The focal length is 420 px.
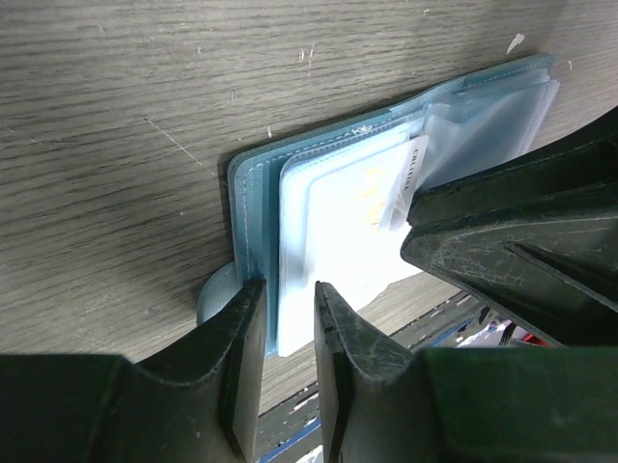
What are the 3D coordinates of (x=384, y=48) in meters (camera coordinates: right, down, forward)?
(0.022, -0.054, 0.125)

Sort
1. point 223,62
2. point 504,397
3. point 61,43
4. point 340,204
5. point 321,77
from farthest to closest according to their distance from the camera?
point 340,204 > point 321,77 > point 223,62 > point 61,43 > point 504,397

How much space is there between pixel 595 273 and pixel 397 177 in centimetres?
7.3

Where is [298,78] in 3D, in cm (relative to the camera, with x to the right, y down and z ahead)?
(-0.3, -4.1, 11.2)

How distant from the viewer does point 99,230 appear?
0.330 ft

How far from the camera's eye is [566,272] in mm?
141

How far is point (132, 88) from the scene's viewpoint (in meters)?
0.086

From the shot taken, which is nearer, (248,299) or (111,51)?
(111,51)

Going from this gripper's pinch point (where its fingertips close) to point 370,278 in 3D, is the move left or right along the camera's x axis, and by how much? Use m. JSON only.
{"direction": "right", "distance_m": 0.035}

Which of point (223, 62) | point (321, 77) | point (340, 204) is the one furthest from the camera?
point (340, 204)

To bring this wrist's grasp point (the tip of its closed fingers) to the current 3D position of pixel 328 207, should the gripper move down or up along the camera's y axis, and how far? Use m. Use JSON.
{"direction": "up", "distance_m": 0.027}

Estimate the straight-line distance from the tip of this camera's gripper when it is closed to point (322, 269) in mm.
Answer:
15

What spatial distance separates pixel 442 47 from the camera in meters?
0.141

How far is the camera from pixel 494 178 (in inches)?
6.50

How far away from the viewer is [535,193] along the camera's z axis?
16.3 cm

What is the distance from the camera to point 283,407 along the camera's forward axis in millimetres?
245

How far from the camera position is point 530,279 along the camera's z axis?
0.494 ft

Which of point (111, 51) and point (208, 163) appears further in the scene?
point (208, 163)

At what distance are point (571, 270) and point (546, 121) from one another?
0.407 ft

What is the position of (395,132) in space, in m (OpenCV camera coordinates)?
(0.028, -0.033, 0.138)

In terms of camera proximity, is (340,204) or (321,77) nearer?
(321,77)

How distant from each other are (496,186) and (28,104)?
15.5 cm

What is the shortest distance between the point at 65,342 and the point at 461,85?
0.157 metres

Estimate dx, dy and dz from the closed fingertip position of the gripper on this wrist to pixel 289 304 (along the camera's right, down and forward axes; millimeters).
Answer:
(0, 8, 6)

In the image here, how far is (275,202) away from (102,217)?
0.158ft

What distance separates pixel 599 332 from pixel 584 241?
0.037 meters

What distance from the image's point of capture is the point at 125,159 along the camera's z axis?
9.4cm
